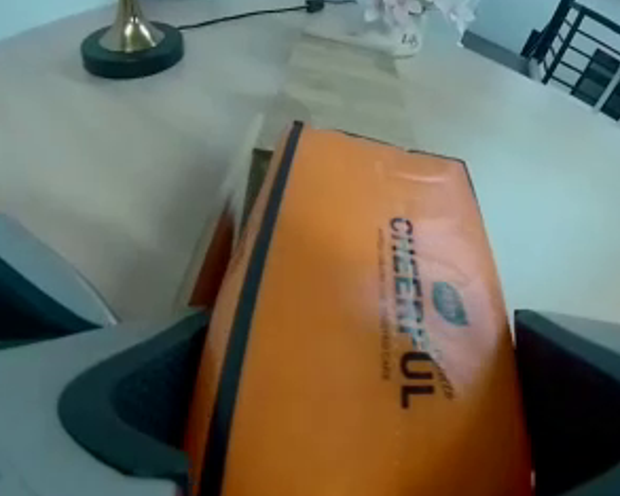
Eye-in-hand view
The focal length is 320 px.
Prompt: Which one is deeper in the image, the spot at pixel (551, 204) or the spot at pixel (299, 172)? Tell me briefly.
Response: The spot at pixel (551, 204), I'd say.

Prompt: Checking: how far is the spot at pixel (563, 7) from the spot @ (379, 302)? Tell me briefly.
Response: roughly 401.5 centimeters

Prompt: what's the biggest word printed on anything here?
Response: the biggest printed word is "cheerful".

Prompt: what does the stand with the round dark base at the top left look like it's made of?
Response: its stem looks like shiny gold-coloured metal.

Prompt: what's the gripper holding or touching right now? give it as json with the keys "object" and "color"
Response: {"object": "box-shaped pack", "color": "orange"}

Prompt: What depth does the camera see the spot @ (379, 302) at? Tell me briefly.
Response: Looks like 9.1 centimeters.

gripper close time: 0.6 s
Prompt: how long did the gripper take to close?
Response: it took 0.6 s to close.

